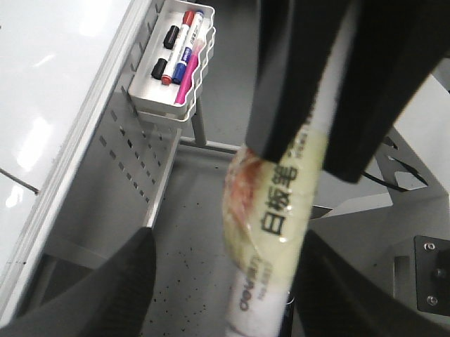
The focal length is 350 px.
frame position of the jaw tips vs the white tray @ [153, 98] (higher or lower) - lower
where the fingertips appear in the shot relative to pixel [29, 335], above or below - above
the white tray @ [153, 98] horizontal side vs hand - left
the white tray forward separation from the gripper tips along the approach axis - 41.3 cm
